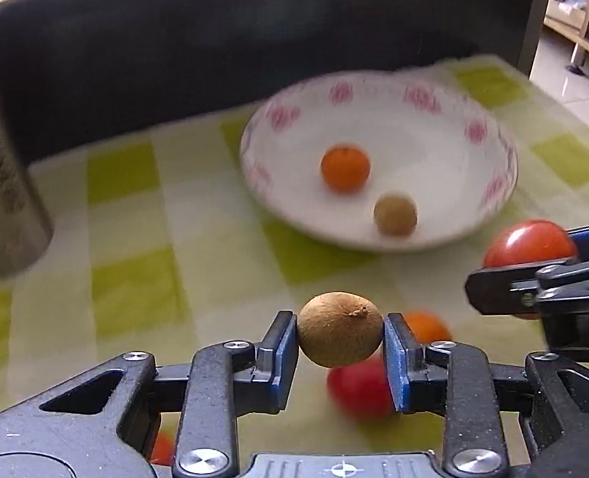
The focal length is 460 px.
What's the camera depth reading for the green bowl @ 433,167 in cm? no green bowl in view
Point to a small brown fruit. 340,336
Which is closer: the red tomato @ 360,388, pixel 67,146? red tomato @ 360,388
